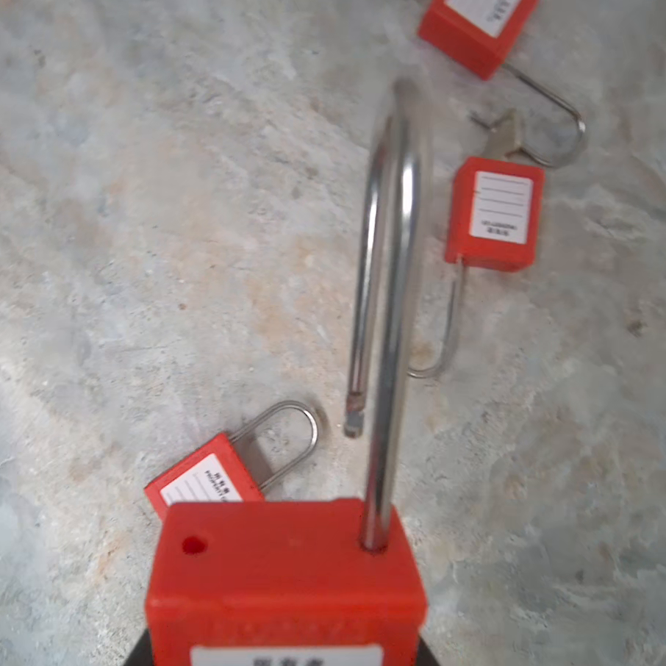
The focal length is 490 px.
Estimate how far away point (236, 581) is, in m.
0.066
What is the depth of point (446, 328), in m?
0.259
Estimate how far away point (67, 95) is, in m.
0.264
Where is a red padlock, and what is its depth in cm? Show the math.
Location: (212, 476)
Edges: (156, 511), (318, 425)
Size in the image = √((318 − 156)² + (511 − 425)²) = 183 px
Actual size ≈ 8.9 cm
Distance = focal length × actual size / size in the image = 490 × 8.9 / 183 = 23.8 cm
